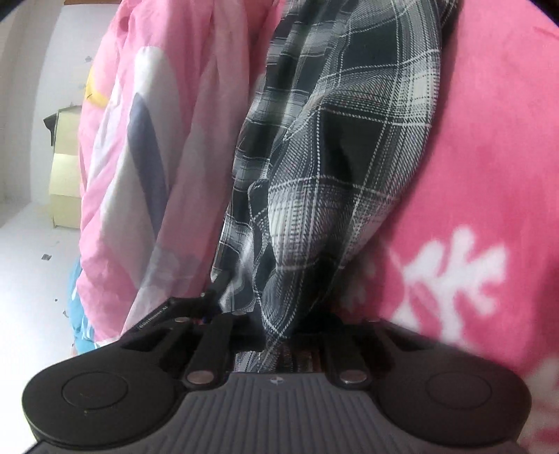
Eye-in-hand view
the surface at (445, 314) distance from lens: 2.8 inches
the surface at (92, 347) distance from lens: 18.8 inches
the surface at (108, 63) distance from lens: 12.7 inches
